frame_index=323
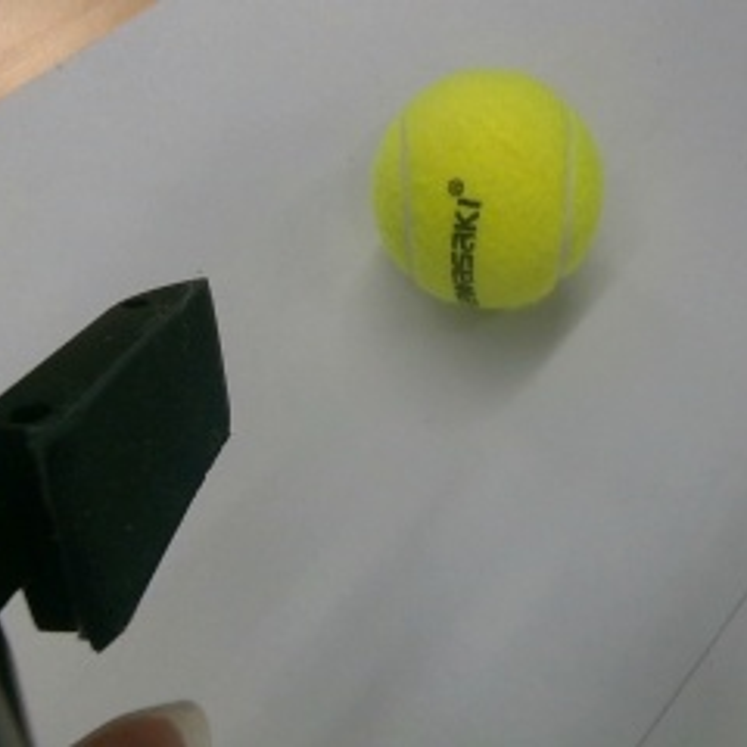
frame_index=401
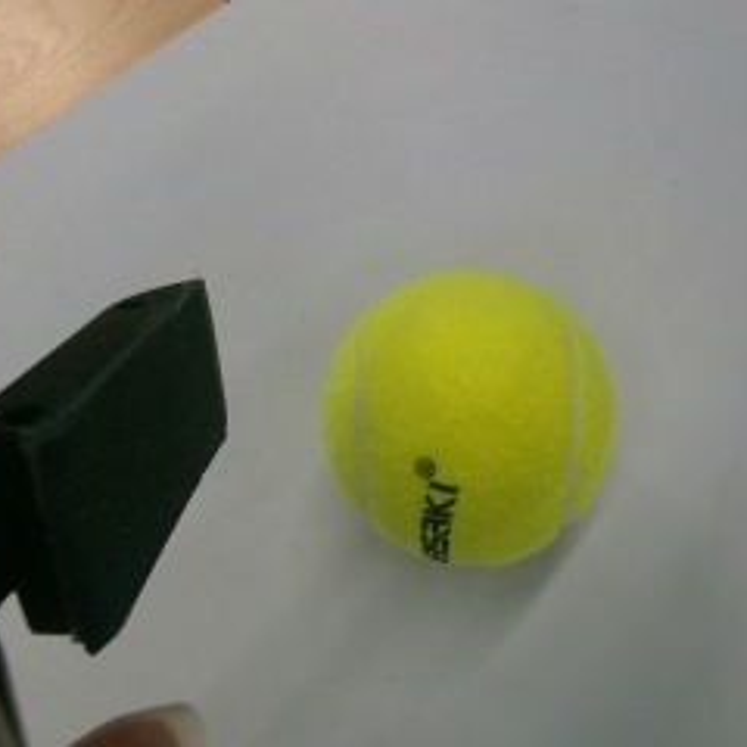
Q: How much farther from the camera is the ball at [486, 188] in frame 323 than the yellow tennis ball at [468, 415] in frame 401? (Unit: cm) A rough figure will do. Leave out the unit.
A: 4
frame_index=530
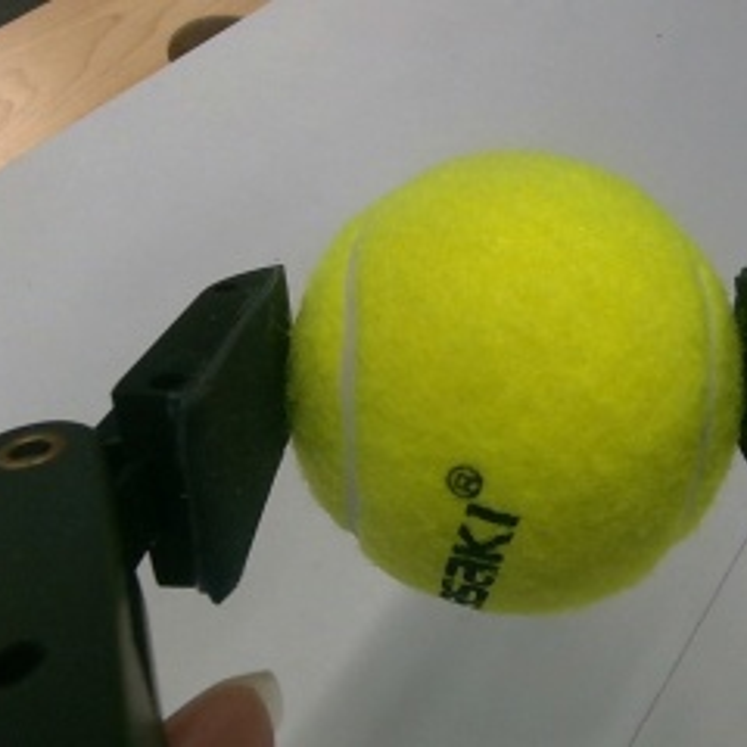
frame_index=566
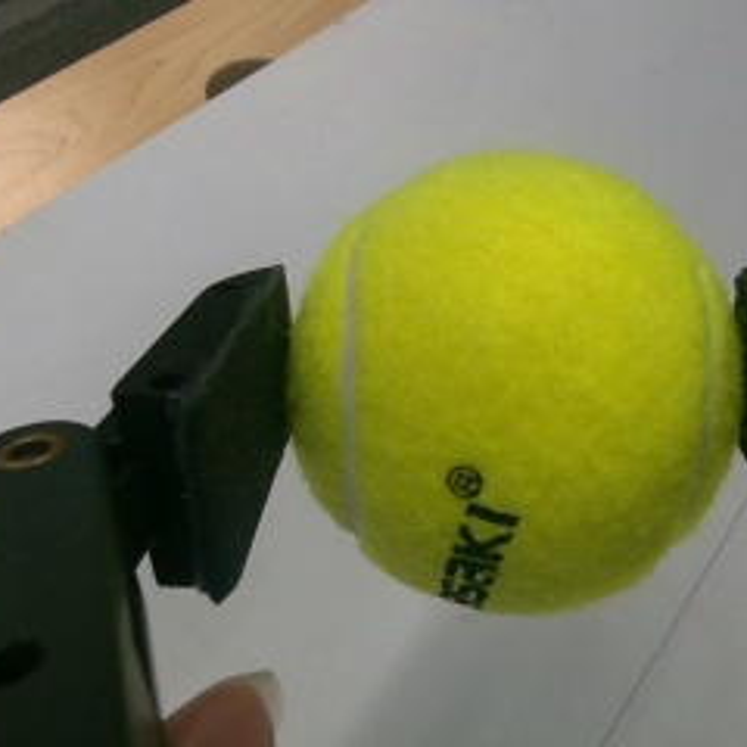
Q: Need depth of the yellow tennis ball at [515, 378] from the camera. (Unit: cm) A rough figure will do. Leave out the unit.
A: 8
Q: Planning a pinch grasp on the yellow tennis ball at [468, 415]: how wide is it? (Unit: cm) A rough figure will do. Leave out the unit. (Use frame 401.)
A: 6
